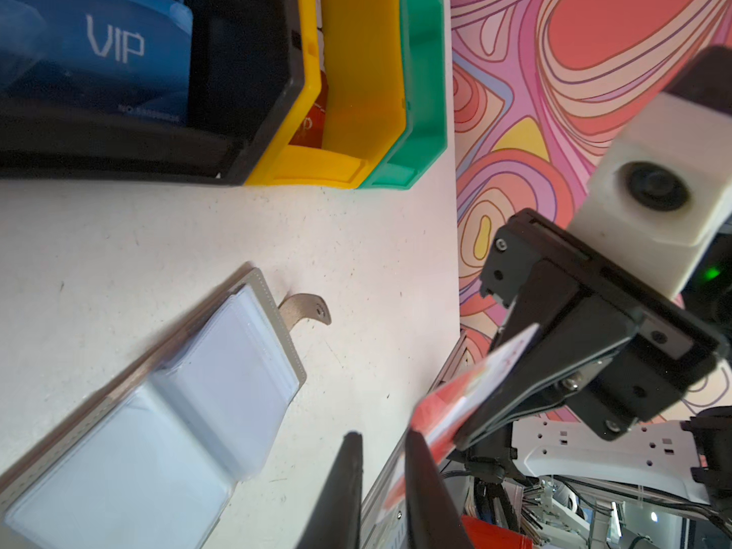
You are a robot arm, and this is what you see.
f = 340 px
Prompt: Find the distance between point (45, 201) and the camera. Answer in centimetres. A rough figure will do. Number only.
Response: 14

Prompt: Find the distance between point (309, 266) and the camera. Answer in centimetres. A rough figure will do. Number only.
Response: 29

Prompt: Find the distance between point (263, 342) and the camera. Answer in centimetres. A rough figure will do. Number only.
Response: 23

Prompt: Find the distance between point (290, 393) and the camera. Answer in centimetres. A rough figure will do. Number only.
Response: 26

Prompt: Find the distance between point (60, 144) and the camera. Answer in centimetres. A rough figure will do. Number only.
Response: 11

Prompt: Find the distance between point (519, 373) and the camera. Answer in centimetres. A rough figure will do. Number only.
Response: 13

